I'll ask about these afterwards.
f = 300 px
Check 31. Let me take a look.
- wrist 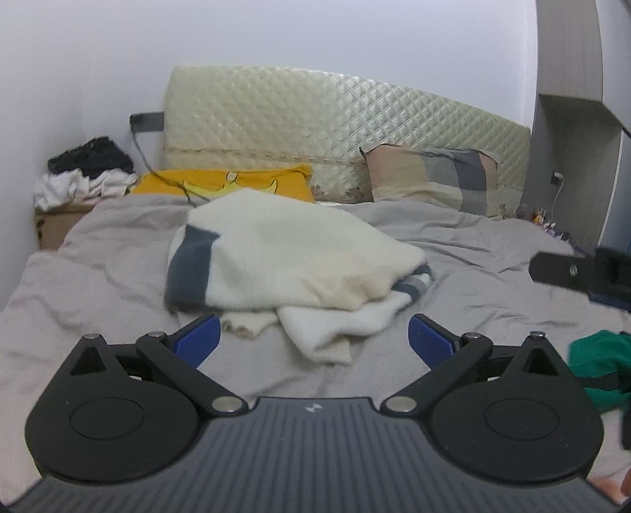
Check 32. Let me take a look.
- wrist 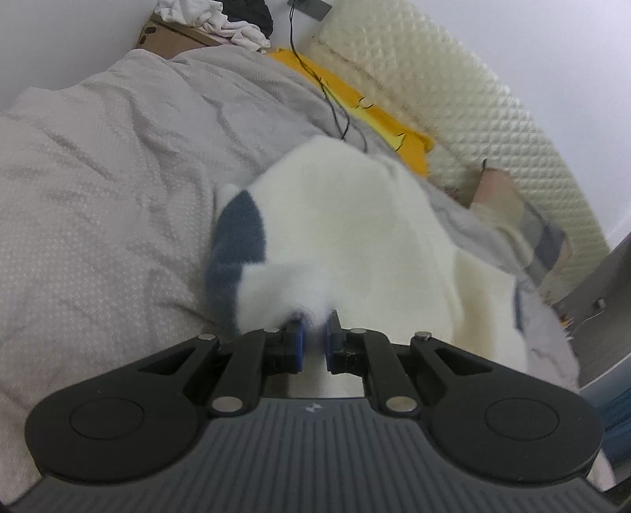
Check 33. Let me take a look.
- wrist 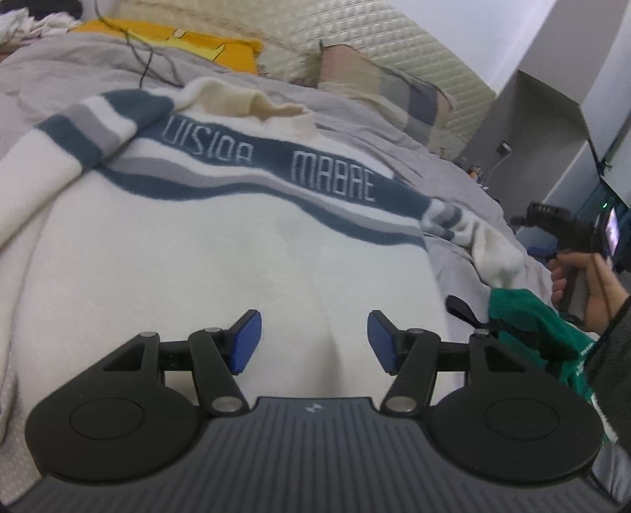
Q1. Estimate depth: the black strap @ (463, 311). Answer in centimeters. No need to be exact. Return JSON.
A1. {"answer_cm": 36}

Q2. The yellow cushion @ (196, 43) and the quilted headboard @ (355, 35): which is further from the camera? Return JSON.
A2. {"answer": "quilted headboard"}

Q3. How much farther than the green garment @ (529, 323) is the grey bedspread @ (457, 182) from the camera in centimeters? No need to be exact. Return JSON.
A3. {"answer_cm": 58}

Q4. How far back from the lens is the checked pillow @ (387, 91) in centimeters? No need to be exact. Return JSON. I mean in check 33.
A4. {"answer_cm": 98}

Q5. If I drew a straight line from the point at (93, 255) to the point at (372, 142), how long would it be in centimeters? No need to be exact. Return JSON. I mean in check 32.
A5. {"answer_cm": 62}

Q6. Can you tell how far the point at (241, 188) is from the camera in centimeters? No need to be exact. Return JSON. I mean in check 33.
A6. {"answer_cm": 30}

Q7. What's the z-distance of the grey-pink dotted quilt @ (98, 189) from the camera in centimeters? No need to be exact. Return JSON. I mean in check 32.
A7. {"answer_cm": 16}

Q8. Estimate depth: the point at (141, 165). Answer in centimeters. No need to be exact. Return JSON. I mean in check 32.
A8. {"answer_cm": 20}

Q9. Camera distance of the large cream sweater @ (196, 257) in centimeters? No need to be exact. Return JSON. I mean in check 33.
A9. {"answer_cm": 22}

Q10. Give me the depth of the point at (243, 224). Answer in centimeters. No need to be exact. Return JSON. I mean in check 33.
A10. {"answer_cm": 26}

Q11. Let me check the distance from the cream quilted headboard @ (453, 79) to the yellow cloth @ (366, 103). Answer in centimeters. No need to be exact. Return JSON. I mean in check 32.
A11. {"answer_cm": 38}

